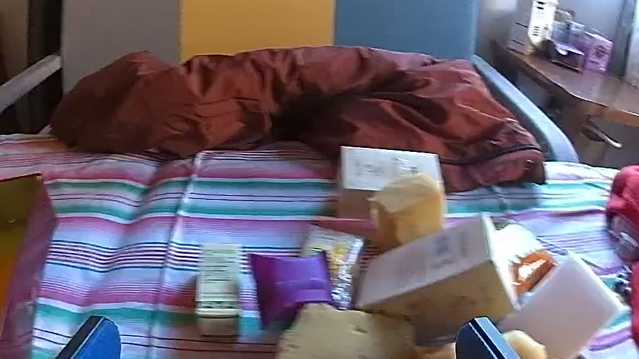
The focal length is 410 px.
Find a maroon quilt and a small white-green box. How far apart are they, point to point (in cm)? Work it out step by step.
Maroon quilt: pixel (302, 100), depth ~ 47.9 cm
Small white-green box: pixel (219, 288), depth ~ 27.4 cm
Difference in the image plane ~ 19.3 cm
Depth difference = 47.9 - 27.4 = 20.5 cm
Straight-line distance = sqrt(difference in the image plane**2 + depth difference**2) = sqrt(19.3**2 + 20.5**2) = 28.2 cm
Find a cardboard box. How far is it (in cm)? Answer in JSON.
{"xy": [440, 272], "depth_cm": 23.3}
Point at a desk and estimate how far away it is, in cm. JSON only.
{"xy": [591, 95], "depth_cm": 77.2}
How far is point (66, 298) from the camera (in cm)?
29.4
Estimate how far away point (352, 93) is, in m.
0.470
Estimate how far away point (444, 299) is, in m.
0.235
